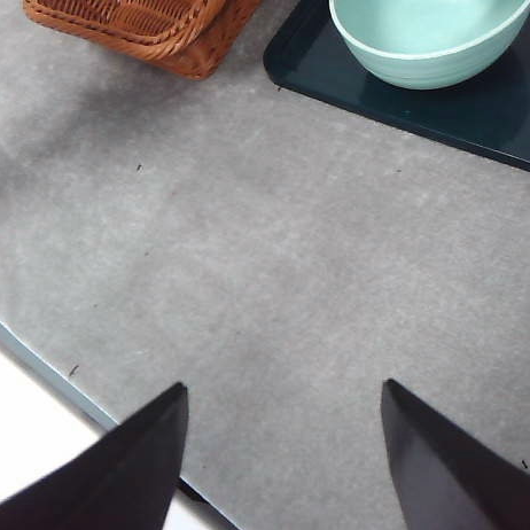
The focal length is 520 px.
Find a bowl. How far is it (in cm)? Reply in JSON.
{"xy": [427, 40], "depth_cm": 35.3}
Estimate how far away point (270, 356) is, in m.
0.308
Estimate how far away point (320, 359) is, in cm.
29.8
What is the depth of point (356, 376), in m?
0.288
